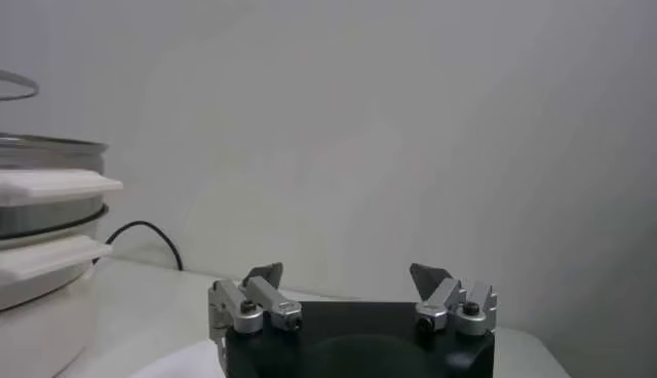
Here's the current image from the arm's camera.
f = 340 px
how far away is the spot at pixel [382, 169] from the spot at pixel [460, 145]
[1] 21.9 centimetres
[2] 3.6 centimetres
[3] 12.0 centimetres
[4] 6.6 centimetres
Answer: 3
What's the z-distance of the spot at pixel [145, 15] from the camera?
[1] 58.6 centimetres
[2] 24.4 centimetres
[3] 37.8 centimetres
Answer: 1
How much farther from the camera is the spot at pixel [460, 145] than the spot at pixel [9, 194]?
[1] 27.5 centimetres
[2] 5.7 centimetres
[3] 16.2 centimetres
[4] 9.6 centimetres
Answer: 1
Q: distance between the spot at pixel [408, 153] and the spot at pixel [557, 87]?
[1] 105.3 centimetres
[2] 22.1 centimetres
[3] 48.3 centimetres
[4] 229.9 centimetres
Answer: 2
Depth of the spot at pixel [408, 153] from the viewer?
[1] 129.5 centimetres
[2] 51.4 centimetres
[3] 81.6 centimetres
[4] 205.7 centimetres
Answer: 2
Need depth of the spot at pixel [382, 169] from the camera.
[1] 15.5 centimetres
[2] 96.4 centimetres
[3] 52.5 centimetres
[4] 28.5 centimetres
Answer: 3
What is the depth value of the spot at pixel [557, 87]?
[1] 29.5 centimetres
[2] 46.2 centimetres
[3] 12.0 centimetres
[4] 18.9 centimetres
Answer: 2
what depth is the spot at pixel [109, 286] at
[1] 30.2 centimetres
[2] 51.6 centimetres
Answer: 2
